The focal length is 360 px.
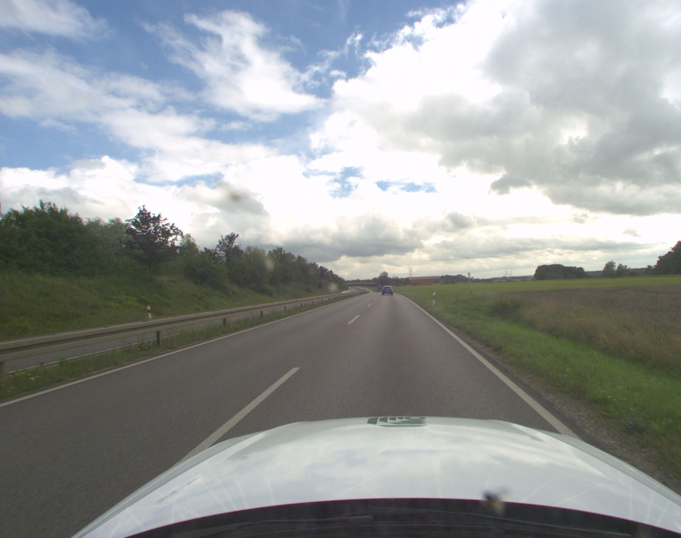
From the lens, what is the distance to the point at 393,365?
263 inches

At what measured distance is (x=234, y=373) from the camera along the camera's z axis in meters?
6.73

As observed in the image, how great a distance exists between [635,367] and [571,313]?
4.45 m

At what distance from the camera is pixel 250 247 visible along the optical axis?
62894 mm

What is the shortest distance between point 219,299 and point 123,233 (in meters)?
13.5

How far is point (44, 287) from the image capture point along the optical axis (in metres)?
27.6

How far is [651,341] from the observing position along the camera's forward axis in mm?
7086

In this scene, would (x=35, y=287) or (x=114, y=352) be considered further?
(x=35, y=287)

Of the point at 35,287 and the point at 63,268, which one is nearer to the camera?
the point at 35,287

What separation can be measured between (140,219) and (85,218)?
862cm

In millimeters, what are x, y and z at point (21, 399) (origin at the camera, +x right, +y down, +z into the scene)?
(-4527, 1881, 5865)

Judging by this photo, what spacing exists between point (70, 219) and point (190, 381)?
38.8 meters

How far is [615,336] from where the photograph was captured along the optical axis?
784 centimetres

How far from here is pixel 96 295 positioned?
1202 inches

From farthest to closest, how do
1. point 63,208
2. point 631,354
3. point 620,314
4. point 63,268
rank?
1. point 63,208
2. point 63,268
3. point 620,314
4. point 631,354

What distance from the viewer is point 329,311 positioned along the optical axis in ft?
73.0

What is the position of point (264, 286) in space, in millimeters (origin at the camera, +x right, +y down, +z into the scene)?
(-12029, 2904, 61641)

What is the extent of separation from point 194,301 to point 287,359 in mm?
35377

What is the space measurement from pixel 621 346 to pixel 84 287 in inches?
1375

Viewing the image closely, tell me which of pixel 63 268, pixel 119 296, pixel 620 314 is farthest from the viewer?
pixel 63 268

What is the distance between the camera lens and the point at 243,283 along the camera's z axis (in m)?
59.4

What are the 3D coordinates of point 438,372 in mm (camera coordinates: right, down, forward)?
(1706, 1749, 5866)

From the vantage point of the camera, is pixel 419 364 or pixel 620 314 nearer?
pixel 419 364
